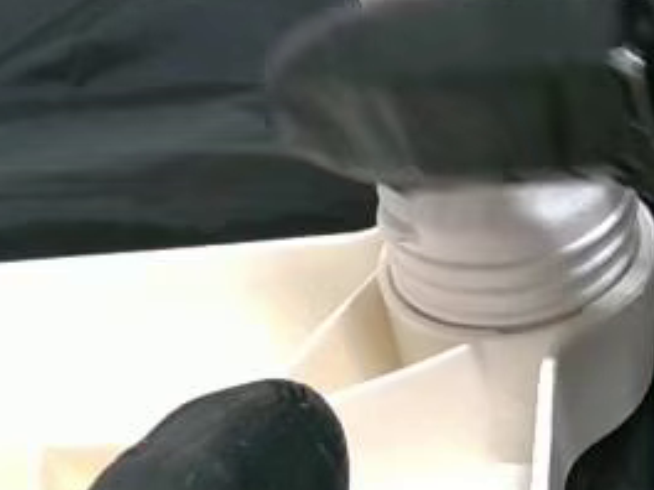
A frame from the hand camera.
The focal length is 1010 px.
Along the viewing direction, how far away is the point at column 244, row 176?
27.3 cm
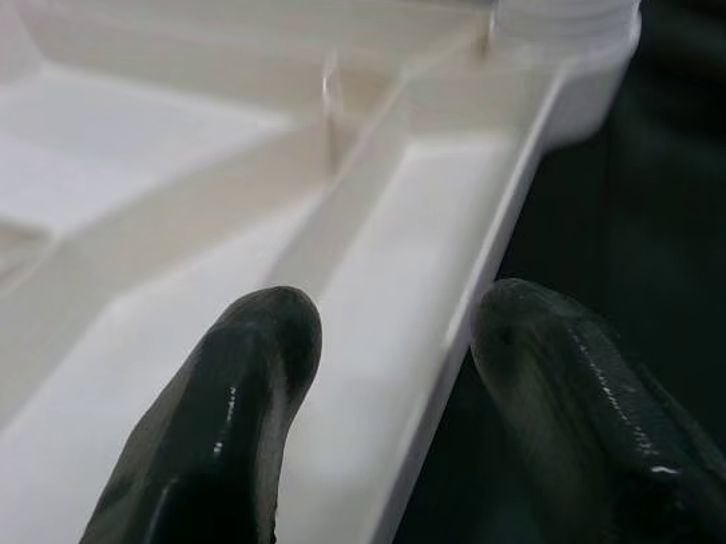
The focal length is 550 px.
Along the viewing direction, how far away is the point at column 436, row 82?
19.6 cm
